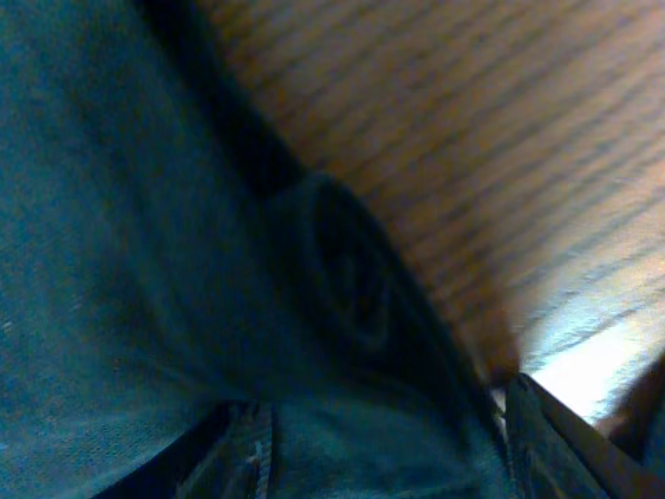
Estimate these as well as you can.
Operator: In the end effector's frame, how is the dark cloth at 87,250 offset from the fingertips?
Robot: Left 5.8 cm / up 3.4 cm / forward 0.7 cm
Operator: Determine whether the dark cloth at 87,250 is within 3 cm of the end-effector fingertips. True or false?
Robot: False
